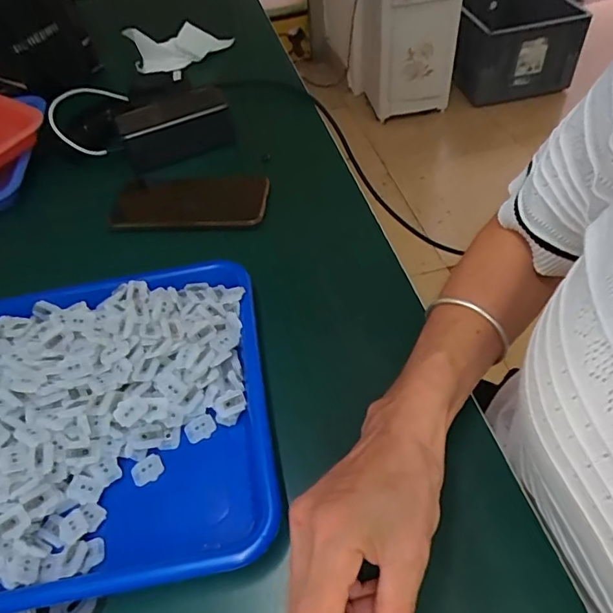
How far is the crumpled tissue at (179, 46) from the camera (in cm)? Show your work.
Edges: (137, 51), (234, 40)
True size: about 14.8 cm
Apparent size = sqrt((234 - 137)^2 + (51 - 40)^2) = 98 px
Focal length: about 490 px
Depth = focal length * true size / apparent size = 490 * 14.8 / 98 = 74.0 cm
